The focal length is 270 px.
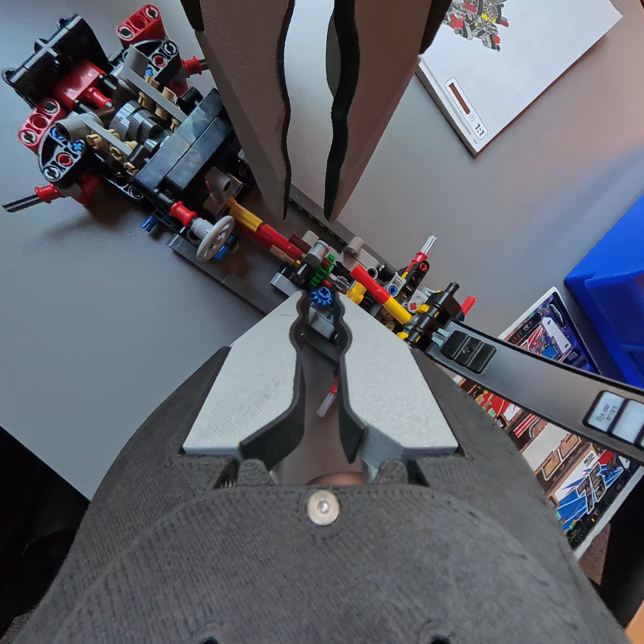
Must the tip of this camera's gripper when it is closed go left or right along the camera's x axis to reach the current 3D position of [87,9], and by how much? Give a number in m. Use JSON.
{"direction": "left", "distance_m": 0.120}

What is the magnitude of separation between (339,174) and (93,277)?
0.136 m

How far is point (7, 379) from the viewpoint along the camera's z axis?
0.133 metres

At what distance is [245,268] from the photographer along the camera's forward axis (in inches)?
6.28

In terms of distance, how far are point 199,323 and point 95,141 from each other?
0.297 feet

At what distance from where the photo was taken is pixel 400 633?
0.121 ft

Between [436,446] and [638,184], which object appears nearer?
[436,446]

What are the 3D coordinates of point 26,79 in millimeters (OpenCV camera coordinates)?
(-119, -98, 109)

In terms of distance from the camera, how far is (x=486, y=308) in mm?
207

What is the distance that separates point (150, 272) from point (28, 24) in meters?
0.130

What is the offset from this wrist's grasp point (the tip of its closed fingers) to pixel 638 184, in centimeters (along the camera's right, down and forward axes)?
(29.0, -11.1, 9.4)

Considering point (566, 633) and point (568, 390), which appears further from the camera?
point (568, 390)

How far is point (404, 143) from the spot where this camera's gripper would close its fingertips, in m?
0.129

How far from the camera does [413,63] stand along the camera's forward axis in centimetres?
9.0

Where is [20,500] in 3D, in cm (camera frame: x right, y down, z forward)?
(-22.7, 13.5, 20.4)

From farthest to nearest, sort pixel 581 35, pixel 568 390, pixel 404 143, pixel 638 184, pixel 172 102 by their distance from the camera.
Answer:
pixel 638 184 > pixel 581 35 > pixel 404 143 > pixel 172 102 > pixel 568 390

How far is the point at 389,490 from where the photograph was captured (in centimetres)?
5.2

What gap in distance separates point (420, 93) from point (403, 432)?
0.231 meters

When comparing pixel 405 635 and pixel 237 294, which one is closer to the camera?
pixel 405 635

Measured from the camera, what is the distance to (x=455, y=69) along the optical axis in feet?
0.634

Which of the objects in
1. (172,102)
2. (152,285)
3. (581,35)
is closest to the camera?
(172,102)

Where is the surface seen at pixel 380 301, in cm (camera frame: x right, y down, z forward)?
(3.2, -1.1, 15.0)

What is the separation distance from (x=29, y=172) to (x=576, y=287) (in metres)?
0.365

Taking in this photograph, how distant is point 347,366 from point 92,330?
0.141 metres

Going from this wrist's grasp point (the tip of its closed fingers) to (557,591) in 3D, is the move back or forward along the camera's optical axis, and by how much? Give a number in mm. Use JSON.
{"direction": "back", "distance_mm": 112}

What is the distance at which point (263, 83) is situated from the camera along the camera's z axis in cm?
8.5

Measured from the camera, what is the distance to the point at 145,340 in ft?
0.487
